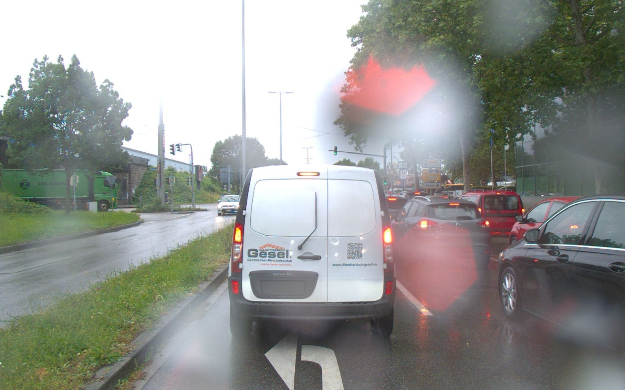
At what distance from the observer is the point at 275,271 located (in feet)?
17.9

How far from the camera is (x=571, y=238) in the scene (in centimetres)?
578

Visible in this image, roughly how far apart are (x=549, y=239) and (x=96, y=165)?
101 ft

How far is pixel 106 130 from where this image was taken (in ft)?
111

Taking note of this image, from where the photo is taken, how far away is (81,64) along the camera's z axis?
1253 inches

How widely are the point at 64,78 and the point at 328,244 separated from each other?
29.2 m

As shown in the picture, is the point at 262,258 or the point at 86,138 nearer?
the point at 262,258

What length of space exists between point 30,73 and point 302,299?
3129 cm

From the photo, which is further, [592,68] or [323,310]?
[592,68]

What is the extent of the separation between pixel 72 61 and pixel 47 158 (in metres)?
6.43

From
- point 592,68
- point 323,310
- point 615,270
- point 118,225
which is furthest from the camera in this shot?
point 118,225

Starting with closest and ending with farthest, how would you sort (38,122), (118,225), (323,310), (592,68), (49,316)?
(323,310)
(49,316)
(592,68)
(118,225)
(38,122)

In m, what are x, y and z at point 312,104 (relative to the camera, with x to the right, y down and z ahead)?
(0.00, -0.85, 5.47)

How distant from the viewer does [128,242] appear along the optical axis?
1982 cm

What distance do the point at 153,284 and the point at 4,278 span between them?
583cm

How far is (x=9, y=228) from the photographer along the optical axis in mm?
23352

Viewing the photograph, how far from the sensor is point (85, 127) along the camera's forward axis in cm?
3210

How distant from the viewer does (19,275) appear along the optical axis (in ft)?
38.4

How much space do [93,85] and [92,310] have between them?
29.8 meters

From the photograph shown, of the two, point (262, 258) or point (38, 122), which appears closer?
point (262, 258)

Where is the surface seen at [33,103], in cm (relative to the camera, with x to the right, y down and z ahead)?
(-1526, -477, 3070)

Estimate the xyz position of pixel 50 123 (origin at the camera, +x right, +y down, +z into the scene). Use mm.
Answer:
(-14084, -3680, 30147)

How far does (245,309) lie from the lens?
5395mm
